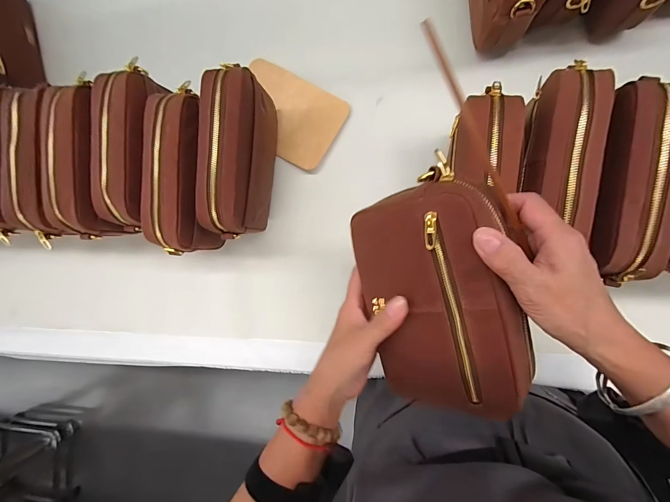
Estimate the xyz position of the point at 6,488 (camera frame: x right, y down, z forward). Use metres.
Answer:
(-1.235, 0.894, 1.195)

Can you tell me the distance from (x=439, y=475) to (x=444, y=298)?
0.383 ft

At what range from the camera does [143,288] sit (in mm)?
535

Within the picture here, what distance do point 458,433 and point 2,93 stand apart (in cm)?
64.6

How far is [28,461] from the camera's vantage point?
47.00 inches

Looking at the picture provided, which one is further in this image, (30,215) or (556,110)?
(30,215)

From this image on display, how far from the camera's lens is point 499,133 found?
0.311 meters

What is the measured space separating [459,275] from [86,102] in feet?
1.516

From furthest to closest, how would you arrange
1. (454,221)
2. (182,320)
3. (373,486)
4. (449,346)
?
(182,320) → (449,346) → (454,221) → (373,486)

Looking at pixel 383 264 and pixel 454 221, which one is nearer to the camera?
pixel 454 221

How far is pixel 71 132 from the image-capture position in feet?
1.262

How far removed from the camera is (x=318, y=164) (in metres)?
0.458

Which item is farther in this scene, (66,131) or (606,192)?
(66,131)

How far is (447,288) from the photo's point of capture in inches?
9.73

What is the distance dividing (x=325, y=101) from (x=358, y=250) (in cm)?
27.5

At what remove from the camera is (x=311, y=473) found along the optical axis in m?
0.293

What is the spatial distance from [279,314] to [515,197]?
39.9 cm

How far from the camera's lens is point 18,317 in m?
0.547

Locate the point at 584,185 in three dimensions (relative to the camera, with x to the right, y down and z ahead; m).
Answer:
(0.233, -0.061, 0.296)

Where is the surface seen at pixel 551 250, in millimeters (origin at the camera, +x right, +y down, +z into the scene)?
(149, 0, 218)

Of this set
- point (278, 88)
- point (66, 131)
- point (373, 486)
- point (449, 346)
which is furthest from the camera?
point (278, 88)

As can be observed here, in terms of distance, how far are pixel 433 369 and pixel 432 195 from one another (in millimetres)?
146

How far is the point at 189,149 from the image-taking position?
0.373 m
